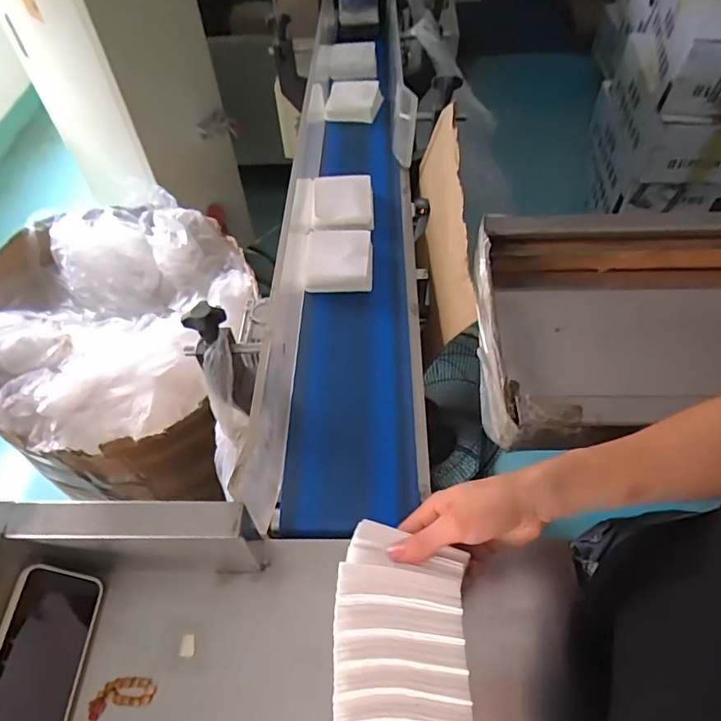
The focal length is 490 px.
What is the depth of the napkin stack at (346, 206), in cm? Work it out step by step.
Edge pixels: (312, 203), (373, 203)
Real span ≈ 9.5 cm
Span in pixels = 373 − 312 = 61 px
Depth = focal length × real span ÷ span in pixels = 490 × 9.5 ÷ 61 = 76.3 cm
